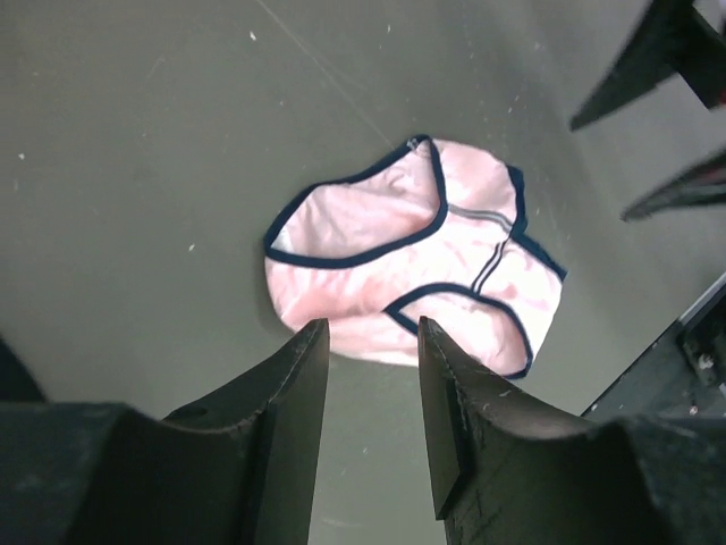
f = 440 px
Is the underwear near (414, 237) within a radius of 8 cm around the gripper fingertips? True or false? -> False.
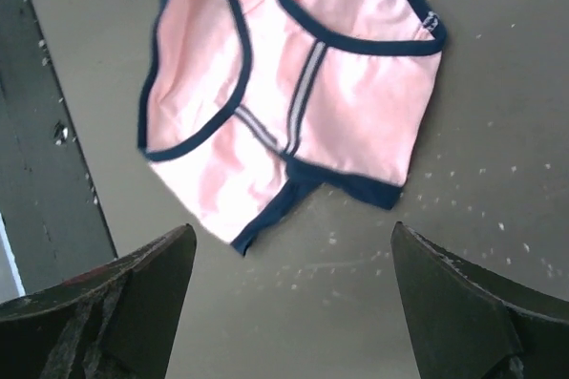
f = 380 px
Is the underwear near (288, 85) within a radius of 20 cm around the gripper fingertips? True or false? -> True.
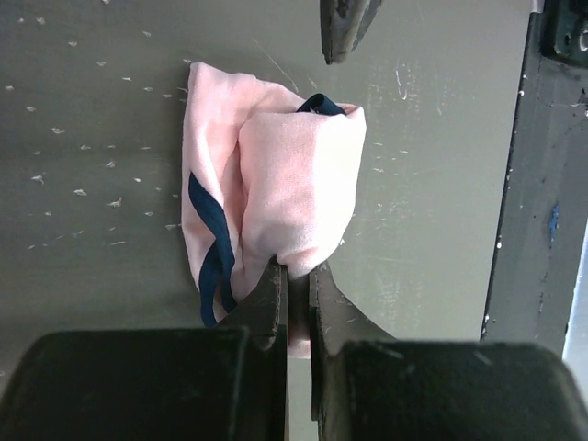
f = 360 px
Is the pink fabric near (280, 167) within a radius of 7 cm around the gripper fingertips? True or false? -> True.
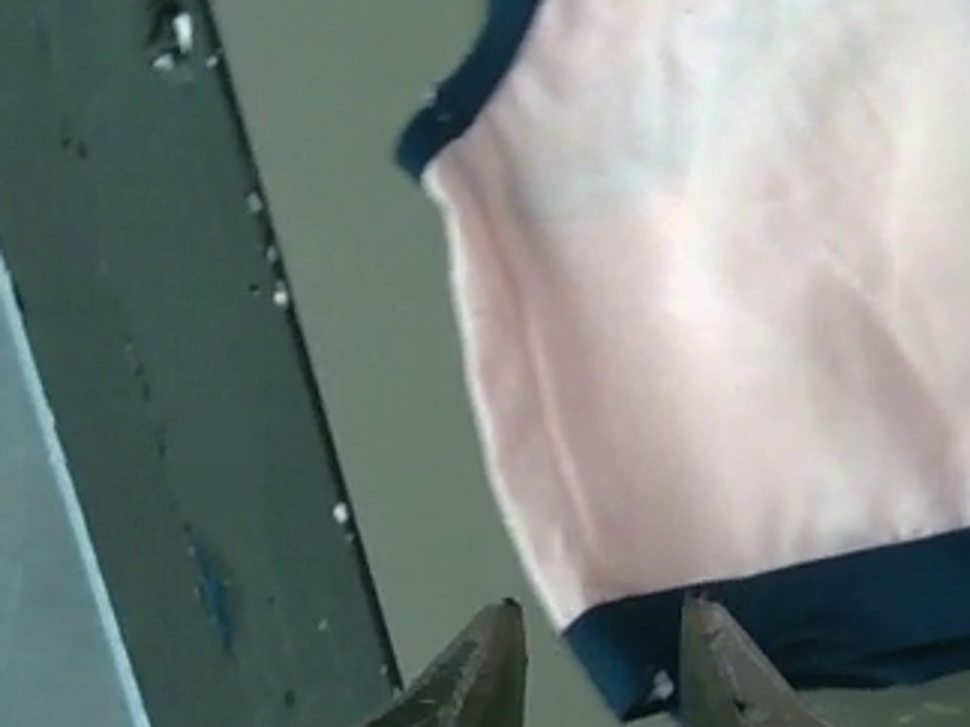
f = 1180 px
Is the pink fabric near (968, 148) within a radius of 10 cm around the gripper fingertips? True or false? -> True.
